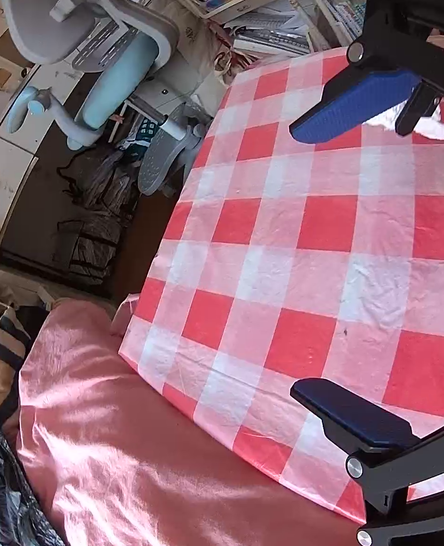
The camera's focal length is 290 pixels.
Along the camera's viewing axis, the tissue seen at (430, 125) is 18.7cm out.
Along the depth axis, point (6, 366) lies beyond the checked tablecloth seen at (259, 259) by 16.7cm.
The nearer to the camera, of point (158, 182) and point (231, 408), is point (231, 408).
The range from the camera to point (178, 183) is 110.5cm.
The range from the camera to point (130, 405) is 30.8cm.
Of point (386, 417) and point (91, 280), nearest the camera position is point (386, 417).
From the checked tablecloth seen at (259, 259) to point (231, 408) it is 14.6cm.
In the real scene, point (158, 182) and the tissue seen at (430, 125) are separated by 87.9cm, point to point.
